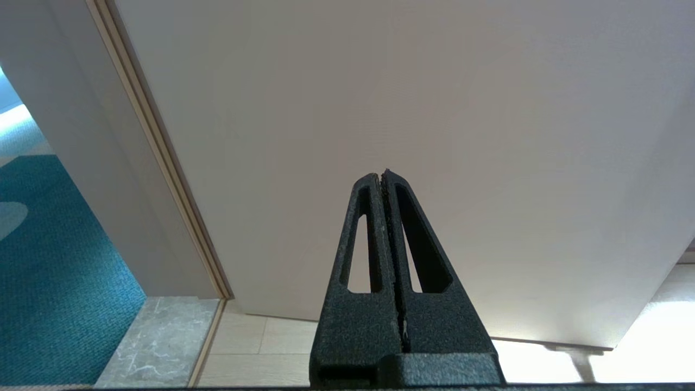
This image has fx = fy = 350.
Query: Of the surface at x=612, y=282 and the surface at x=536, y=84, which sits deeper in the scene?
Result: the surface at x=612, y=282
Query: Can you tell how far the surface at x=194, y=144 is from the camera (mm)? A rough figure will do.
Result: 661 mm
Query: Estimate depth: the surface at x=272, y=213. Use mm. A rough figure will do.
Result: 730 mm
Query: Does the gap between the lens and the surface at x=486, y=67 exceed 300 mm? Answer yes or no.
Result: yes
